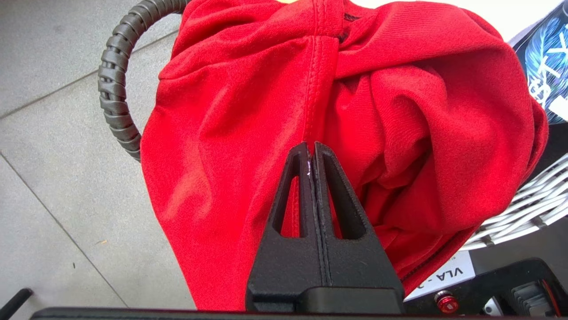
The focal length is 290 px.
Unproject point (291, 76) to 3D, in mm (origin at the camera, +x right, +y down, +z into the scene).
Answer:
(5, -42, 141)

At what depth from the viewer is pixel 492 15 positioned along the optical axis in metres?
0.18

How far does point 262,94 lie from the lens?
5.79 inches

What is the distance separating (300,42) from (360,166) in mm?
66

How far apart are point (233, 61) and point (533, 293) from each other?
2.093ft

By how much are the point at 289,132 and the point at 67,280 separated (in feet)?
2.75

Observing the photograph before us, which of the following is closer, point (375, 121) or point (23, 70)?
point (375, 121)

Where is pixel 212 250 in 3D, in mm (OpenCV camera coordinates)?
(-37, 46, 152)

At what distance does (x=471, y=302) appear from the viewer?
0.40m

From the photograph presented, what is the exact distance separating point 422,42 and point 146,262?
74.3 centimetres

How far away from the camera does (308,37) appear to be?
0.448ft

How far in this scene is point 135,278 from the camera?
27.90 inches

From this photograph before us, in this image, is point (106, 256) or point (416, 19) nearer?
point (416, 19)

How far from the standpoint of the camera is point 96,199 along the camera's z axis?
62.6cm

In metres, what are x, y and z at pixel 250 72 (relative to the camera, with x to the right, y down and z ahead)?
(-0.015, -0.045, 0.142)

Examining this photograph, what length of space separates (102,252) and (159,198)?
65.2 cm

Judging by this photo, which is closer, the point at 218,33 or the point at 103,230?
the point at 218,33

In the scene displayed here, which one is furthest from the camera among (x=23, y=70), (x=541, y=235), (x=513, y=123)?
(x=23, y=70)

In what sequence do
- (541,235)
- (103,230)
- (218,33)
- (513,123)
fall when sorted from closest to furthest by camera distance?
(513,123) < (218,33) < (541,235) < (103,230)

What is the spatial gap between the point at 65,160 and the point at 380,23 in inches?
26.57

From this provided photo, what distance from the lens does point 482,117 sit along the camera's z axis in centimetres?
13.1

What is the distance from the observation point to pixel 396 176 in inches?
5.71

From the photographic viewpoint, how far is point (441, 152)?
0.12 m
